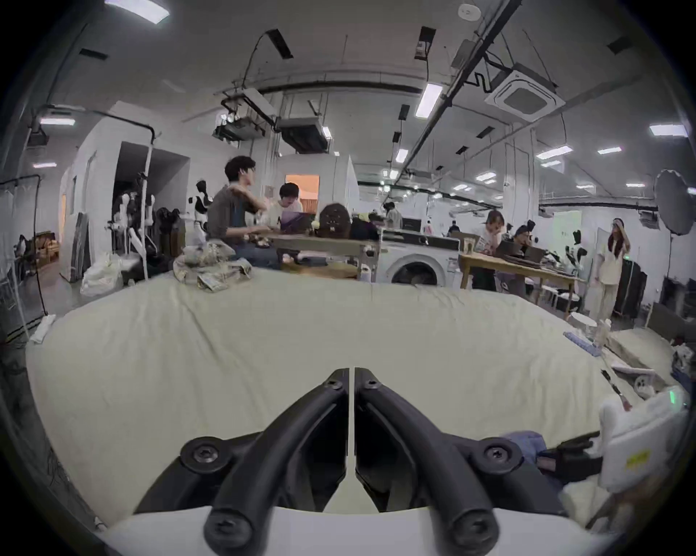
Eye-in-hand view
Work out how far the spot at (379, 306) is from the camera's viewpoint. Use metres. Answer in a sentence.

The range from the camera to the spot at (379, 306) is 0.708 m.

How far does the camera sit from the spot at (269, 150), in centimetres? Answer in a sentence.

Measured from the camera, the spot at (269, 150) is 513.2 cm away.

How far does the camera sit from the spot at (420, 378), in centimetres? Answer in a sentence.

The camera sees the spot at (420, 378) at a depth of 34.8 cm.

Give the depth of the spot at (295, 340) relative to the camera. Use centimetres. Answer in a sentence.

Seen from the camera, the spot at (295, 340) lies at a depth of 44.0 cm.

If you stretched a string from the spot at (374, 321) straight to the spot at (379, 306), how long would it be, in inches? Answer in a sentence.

In the real scene, the spot at (374, 321) and the spot at (379, 306) are separated by 5.5 in, point to point.

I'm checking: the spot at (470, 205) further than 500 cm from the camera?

Yep

